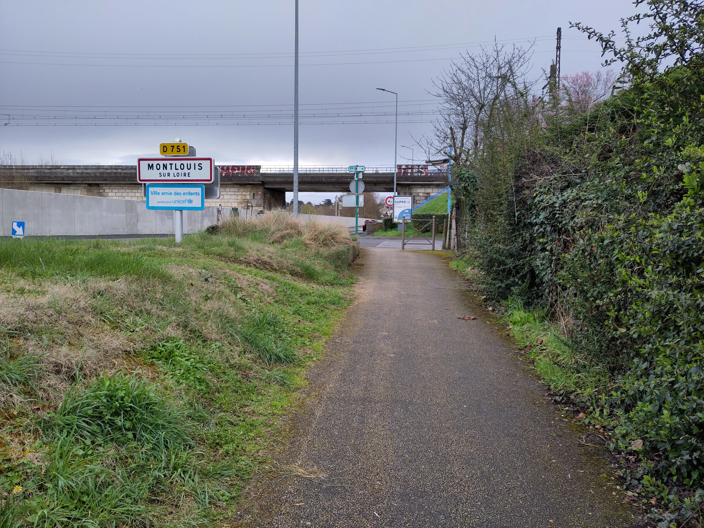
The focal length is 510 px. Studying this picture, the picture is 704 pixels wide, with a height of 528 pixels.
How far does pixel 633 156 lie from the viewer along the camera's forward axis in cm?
477

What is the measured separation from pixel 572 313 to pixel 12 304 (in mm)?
5387

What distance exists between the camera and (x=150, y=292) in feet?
16.8

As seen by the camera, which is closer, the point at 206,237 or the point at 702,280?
the point at 702,280

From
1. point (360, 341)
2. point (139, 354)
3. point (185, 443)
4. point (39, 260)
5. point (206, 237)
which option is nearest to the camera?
point (185, 443)

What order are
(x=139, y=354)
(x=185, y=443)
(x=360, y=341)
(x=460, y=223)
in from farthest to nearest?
(x=460, y=223) > (x=360, y=341) > (x=139, y=354) > (x=185, y=443)

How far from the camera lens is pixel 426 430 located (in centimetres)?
392

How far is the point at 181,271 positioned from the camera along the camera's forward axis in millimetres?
6691

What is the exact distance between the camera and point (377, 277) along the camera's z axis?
12531 millimetres

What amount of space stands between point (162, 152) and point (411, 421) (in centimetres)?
860

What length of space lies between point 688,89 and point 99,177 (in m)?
61.1

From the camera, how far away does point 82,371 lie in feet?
11.2

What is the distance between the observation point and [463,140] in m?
19.7

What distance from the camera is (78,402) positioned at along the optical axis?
9.92 feet

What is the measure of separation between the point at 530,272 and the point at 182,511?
659 cm

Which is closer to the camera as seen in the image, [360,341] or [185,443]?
[185,443]

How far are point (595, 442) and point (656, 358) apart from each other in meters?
1.09

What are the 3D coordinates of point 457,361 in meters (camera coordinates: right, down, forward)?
(1.21, 1.11, 5.77)

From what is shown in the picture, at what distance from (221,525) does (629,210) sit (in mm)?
3933

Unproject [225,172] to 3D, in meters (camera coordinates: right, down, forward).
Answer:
(-13.93, -10.09, 55.84)

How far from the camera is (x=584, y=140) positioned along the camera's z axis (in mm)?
7023

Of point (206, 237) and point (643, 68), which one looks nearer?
point (643, 68)

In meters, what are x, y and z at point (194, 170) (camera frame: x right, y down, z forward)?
(-3.26, -1.93, 10.45)
